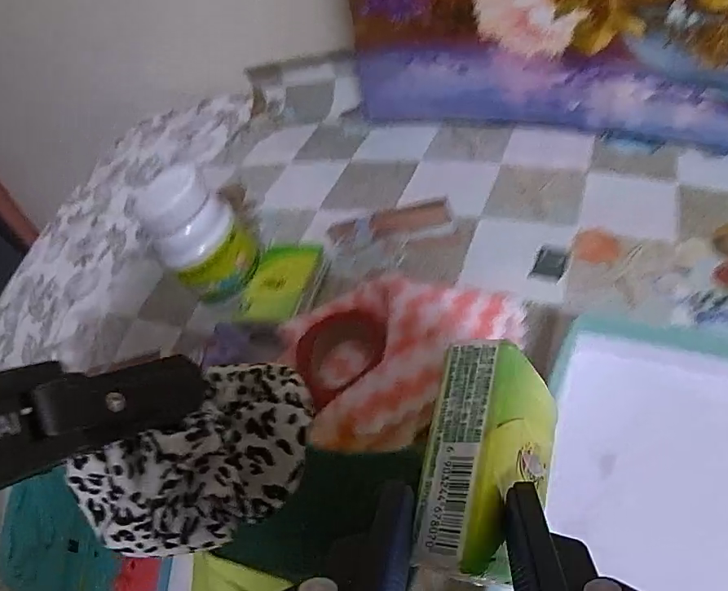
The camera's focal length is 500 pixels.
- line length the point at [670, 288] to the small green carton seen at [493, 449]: 0.213 m.
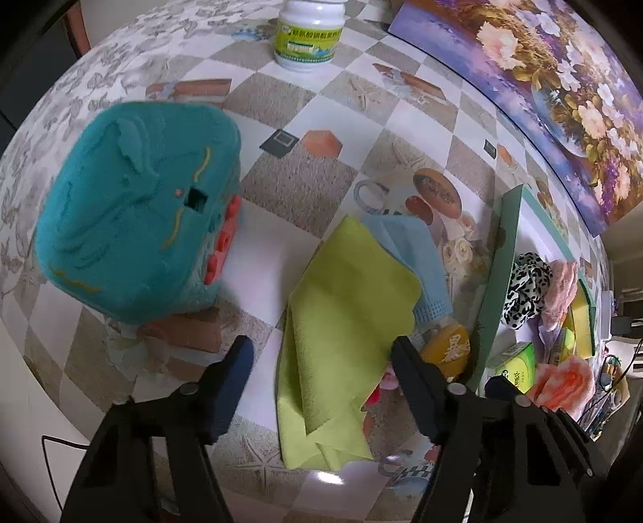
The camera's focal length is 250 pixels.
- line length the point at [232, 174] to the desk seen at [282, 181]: 0.089 m.
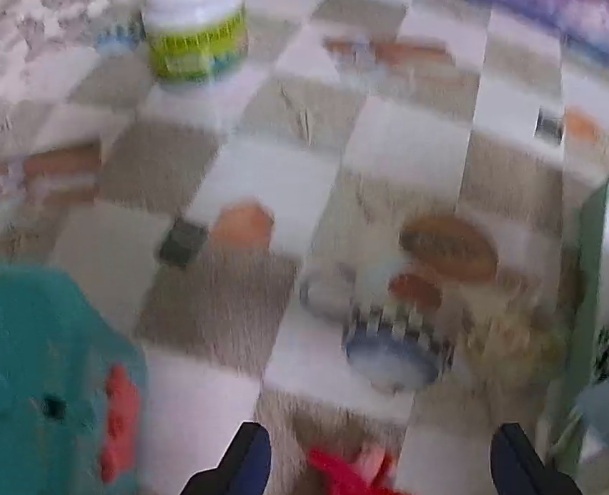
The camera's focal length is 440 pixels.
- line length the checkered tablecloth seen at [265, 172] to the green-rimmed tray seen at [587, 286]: 0.182 m.
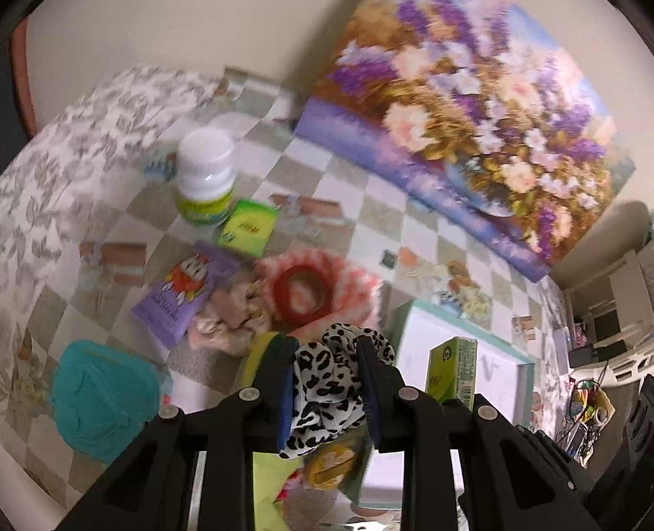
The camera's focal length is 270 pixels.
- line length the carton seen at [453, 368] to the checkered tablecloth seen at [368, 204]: 0.269 m.
